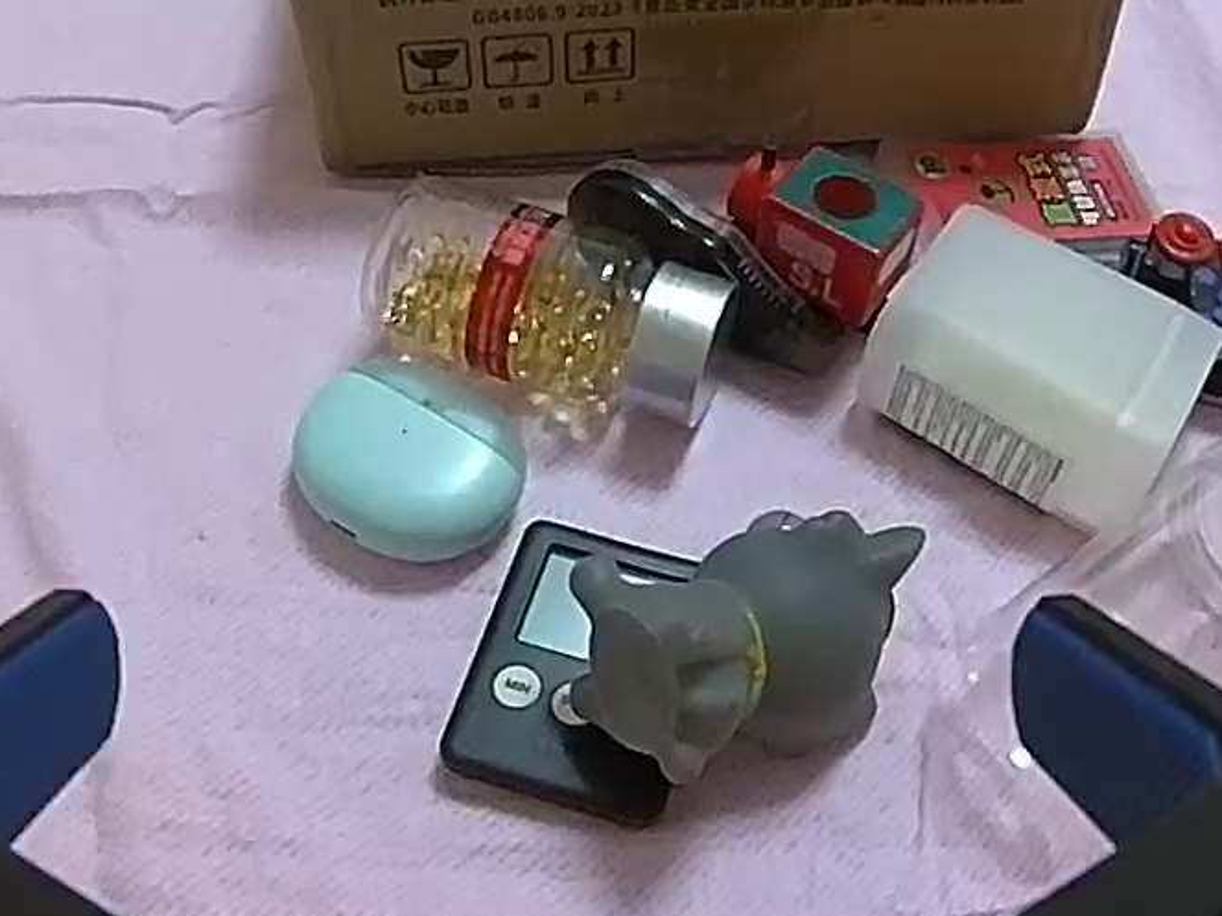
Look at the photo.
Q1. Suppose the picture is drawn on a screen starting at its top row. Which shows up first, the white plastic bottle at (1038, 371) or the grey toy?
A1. the white plastic bottle

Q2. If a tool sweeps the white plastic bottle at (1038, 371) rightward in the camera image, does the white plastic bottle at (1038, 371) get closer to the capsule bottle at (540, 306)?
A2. no

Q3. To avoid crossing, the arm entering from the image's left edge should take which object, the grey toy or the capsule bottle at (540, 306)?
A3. the capsule bottle

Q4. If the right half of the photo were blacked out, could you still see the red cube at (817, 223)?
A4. no

